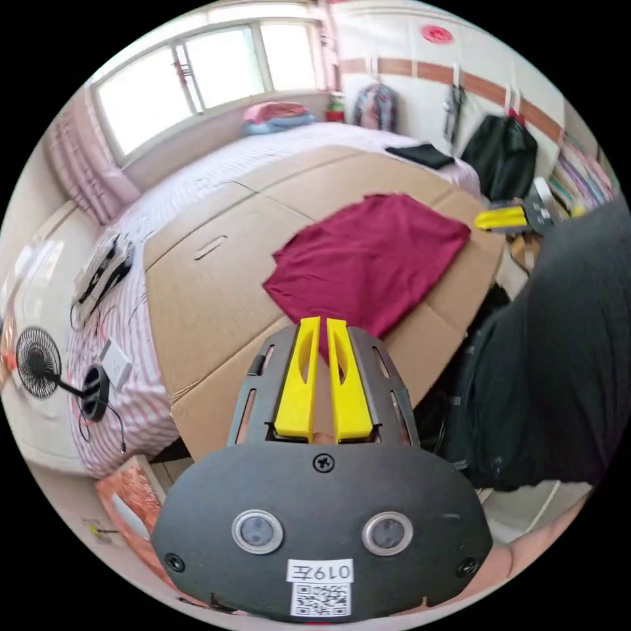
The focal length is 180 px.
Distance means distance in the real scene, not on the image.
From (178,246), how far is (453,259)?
1.132 m

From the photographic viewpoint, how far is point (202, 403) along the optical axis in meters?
0.380

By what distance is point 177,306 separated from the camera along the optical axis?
52.5cm

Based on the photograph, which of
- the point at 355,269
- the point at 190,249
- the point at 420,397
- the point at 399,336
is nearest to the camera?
the point at 420,397

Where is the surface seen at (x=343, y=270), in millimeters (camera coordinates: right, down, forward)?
(67, -134, 479)

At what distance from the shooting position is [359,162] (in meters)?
0.880

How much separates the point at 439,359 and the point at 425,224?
471 mm

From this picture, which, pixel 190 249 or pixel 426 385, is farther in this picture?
pixel 190 249

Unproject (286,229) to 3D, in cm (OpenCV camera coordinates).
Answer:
(-11.3, -33.1, 61.7)

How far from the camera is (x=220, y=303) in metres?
0.506

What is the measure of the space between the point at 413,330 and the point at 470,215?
72.6 centimetres

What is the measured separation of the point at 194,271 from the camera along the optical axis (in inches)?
23.16

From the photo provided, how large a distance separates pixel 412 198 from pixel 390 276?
0.450 meters

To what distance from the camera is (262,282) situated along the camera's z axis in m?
0.519

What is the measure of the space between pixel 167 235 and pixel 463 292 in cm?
136.1

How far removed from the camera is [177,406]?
0.380 m

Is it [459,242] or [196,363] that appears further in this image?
[459,242]

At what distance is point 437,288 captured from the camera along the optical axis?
0.456 m

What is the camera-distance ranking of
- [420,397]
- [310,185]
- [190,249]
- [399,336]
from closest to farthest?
1. [420,397]
2. [399,336]
3. [190,249]
4. [310,185]

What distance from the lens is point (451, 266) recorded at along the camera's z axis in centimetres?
48.3

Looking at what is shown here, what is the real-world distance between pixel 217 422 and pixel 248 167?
1.628m

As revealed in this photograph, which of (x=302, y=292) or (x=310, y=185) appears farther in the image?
(x=310, y=185)

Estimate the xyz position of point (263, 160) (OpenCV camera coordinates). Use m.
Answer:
(-0.435, -1.284, 1.118)
